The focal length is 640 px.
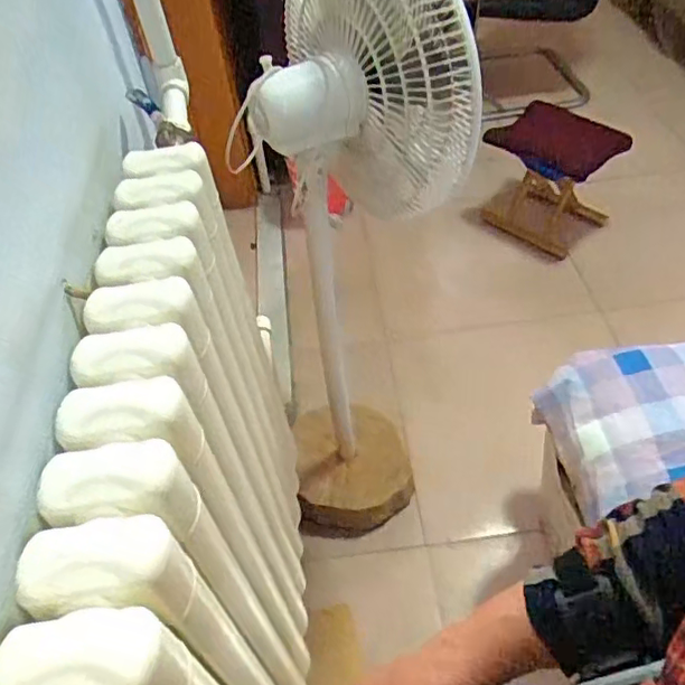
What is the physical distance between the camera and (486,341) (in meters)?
1.657

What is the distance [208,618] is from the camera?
52.1 centimetres

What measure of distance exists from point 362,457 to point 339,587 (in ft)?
0.986

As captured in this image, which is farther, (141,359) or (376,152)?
(376,152)

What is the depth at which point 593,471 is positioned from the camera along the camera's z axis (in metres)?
0.926

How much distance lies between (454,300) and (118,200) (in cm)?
113.1

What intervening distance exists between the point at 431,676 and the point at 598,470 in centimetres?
59.9

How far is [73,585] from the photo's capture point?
40.2 centimetres

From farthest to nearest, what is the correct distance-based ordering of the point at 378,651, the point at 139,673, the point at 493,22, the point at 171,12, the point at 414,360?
the point at 493,22 → the point at 171,12 → the point at 414,360 → the point at 378,651 → the point at 139,673

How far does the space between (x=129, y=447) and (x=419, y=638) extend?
0.991 m

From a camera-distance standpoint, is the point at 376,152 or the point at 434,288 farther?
the point at 434,288

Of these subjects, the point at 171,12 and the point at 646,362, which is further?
the point at 171,12

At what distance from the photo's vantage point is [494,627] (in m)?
0.404

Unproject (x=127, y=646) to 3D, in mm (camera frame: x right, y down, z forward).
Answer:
(-122, 172, 375)

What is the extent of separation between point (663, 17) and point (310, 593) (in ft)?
6.693

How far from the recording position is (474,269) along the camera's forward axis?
6.065ft

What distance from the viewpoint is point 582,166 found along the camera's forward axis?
1.992 metres

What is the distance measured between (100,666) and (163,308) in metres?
0.289

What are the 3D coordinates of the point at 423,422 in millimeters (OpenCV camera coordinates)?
(202, 198, 1608)

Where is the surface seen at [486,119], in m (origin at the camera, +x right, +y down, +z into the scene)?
(0.587, -0.912, 2.582)

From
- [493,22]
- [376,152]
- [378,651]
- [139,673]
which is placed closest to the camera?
[139,673]

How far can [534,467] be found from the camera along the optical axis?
166.6cm

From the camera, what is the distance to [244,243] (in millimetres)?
2008
